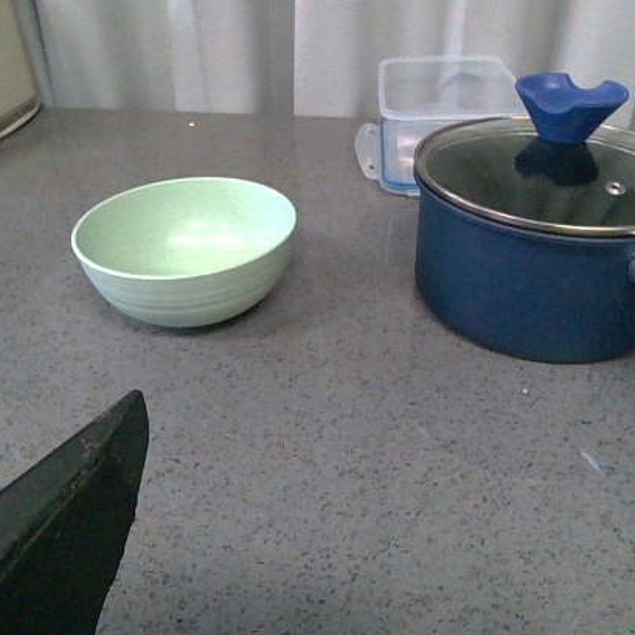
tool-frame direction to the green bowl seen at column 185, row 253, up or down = down
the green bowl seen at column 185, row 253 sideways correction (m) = left: 0.117
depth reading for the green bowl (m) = 0.434
